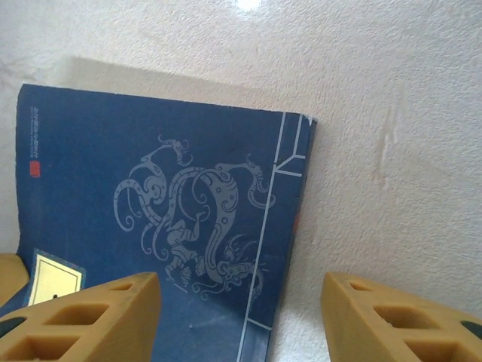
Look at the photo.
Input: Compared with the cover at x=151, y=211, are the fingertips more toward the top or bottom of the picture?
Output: Bottom.
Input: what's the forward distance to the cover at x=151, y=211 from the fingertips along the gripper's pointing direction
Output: About 0.027 meters.
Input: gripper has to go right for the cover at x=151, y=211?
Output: Nope.
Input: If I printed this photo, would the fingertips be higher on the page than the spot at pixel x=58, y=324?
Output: Yep.
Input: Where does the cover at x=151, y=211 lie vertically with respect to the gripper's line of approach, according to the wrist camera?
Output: Up by 0.011 meters.
